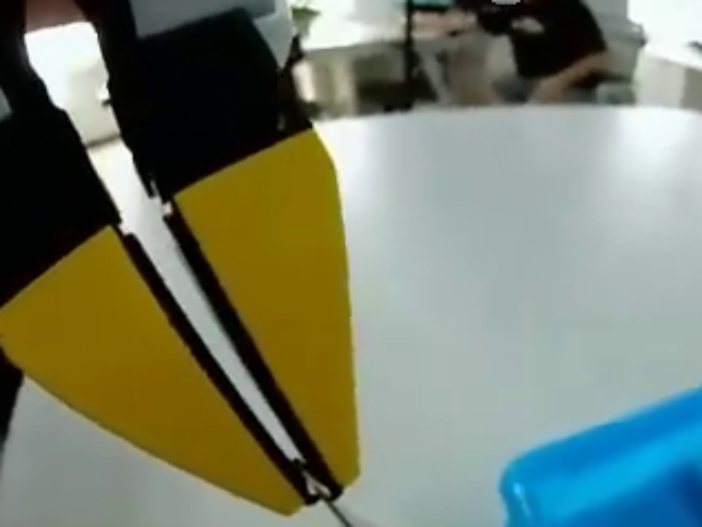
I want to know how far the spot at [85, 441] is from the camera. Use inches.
I'd say 8.7 inches.
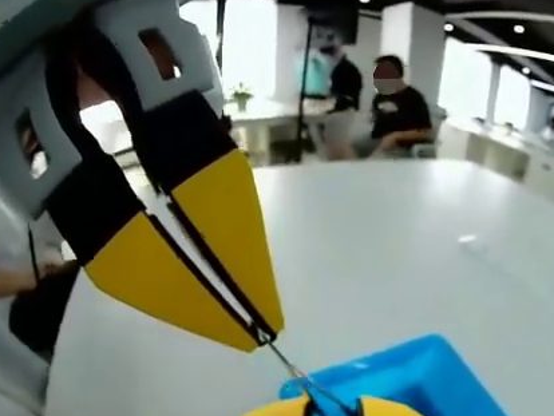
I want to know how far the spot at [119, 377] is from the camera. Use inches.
I'd say 8.1 inches.
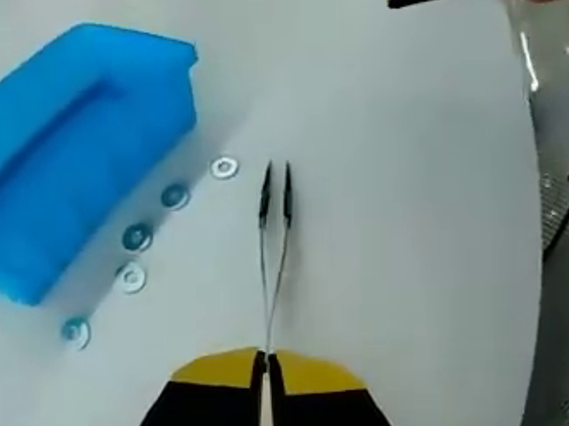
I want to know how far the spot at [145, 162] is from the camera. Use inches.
I'd say 8.0 inches.
